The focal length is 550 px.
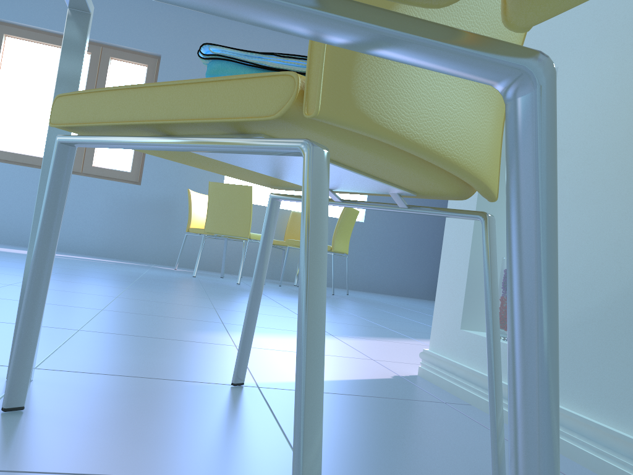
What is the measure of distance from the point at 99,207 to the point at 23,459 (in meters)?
4.88

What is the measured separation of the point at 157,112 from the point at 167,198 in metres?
4.86

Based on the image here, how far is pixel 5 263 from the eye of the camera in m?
2.76

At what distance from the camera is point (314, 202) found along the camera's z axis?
1.31 feet

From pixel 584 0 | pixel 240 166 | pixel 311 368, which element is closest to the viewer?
pixel 584 0

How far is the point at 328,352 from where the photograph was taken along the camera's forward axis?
1408 mm

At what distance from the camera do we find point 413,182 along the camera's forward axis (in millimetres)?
625

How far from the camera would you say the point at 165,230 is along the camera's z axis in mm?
5201

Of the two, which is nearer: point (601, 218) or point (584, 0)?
point (584, 0)

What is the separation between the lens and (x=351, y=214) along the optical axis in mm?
4331

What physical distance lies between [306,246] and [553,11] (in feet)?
0.74

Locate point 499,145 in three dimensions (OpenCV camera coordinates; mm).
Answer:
(223, -112, 667)

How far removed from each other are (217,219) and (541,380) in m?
3.84

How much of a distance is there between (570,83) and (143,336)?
1.02 m

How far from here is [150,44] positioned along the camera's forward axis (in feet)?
17.0

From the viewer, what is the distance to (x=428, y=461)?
0.68 metres

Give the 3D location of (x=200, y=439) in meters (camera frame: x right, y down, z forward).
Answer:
(-0.14, 0.24, 0.64)

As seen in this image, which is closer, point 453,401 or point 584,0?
point 584,0

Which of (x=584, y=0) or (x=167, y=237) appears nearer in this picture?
(x=584, y=0)

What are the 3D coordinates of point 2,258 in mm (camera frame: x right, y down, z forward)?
(-1785, 118, 3113)

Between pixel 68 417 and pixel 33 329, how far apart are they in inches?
4.4

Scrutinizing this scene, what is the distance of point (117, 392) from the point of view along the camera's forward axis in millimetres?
786

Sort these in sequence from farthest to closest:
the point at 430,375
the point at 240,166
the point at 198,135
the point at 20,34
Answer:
1. the point at 20,34
2. the point at 430,375
3. the point at 240,166
4. the point at 198,135
